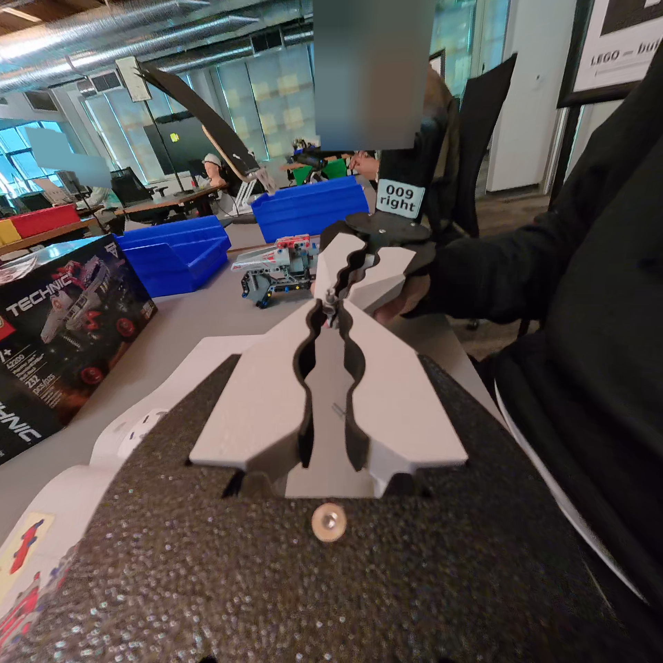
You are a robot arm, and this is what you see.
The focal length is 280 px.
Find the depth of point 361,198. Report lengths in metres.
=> Approximately 0.686 metres.
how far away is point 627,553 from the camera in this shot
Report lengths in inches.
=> Around 6.2 inches.
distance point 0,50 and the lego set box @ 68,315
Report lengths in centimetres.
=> About 750.9 centimetres, straight-line.
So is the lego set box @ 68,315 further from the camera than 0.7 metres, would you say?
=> no
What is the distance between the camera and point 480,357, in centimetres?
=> It's 125.8 centimetres away.
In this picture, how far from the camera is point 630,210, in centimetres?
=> Looks like 20.8 centimetres.
